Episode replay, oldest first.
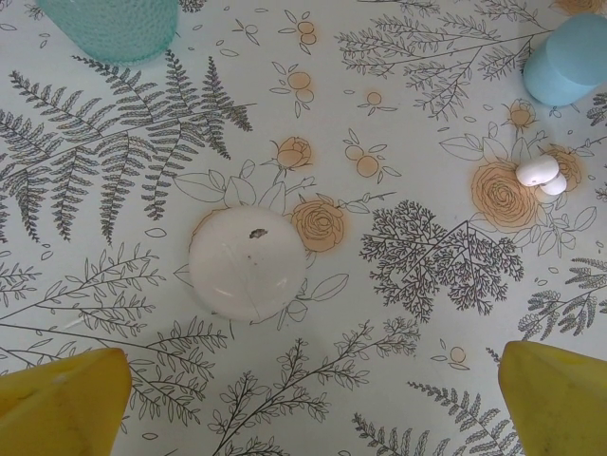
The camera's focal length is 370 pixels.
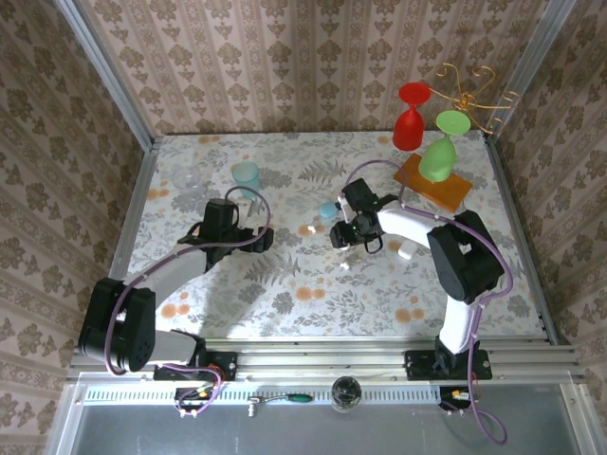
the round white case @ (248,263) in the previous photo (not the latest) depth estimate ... 0.151 metres.
